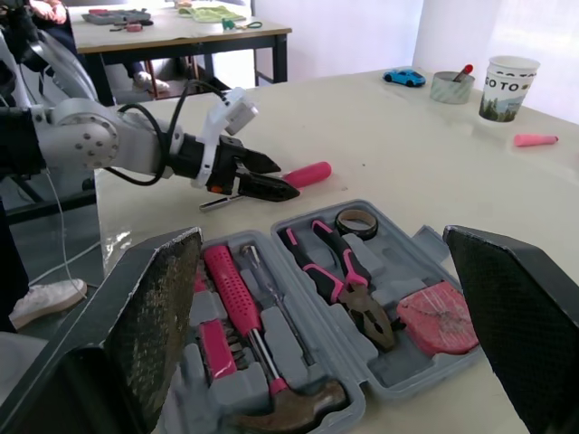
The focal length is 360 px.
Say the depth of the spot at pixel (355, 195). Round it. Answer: about 0.44 metres
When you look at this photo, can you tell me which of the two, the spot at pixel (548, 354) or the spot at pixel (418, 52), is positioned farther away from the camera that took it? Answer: the spot at pixel (418, 52)
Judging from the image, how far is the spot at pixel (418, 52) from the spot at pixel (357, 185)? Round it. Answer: about 0.60 metres
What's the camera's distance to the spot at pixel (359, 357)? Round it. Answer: about 0.25 metres
